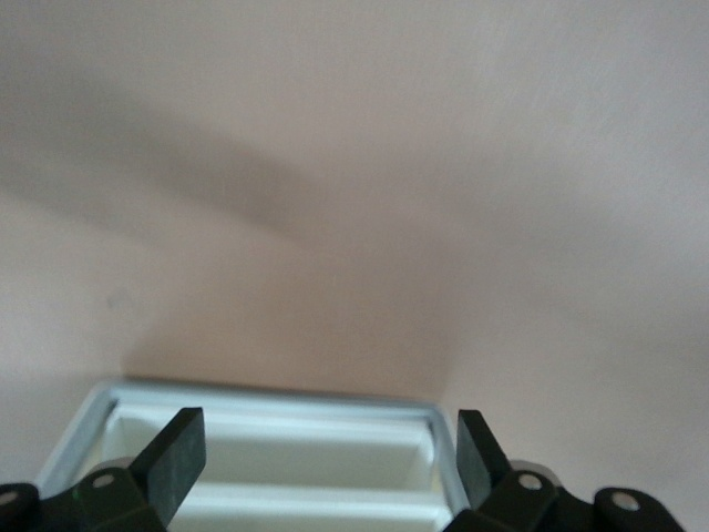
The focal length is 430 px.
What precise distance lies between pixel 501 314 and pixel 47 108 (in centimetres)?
32.4

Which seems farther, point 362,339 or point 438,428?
point 438,428

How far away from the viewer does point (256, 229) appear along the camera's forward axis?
0.283m

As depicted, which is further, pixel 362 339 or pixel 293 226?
pixel 362 339

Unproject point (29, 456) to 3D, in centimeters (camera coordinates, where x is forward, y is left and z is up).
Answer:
(38.6, 29.8, -16.8)

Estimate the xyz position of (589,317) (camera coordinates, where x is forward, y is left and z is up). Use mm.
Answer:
(337, -183, -37)

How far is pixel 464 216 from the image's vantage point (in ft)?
0.938

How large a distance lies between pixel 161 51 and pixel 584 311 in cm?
33.6

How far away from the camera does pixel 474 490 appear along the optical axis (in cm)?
12.6

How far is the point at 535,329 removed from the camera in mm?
340

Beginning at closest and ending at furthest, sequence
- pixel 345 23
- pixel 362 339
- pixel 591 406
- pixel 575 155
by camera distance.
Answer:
pixel 345 23 → pixel 575 155 → pixel 362 339 → pixel 591 406

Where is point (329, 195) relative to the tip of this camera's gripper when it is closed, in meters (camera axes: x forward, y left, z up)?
(0.109, 0.008, 0.110)

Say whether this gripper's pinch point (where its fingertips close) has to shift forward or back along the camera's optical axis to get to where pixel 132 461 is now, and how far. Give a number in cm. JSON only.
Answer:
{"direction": "back", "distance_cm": 4.7}

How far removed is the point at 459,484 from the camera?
1.030 ft

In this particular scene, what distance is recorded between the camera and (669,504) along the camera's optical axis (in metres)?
0.484

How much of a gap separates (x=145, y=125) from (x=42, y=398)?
0.257 m

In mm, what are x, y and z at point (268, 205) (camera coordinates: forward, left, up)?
(275, 57, 42)

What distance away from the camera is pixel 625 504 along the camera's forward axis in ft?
0.308

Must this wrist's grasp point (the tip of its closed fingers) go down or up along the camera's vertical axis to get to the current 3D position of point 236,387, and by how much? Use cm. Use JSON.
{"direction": "down", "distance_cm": 3.5}

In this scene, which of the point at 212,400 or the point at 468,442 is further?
the point at 212,400

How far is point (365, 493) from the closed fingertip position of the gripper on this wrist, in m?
0.170

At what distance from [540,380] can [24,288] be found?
0.406 metres

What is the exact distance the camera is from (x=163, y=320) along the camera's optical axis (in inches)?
12.50

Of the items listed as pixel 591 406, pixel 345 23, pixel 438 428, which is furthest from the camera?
pixel 591 406

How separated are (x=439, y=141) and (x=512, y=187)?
5.9cm

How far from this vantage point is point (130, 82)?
0.234 m
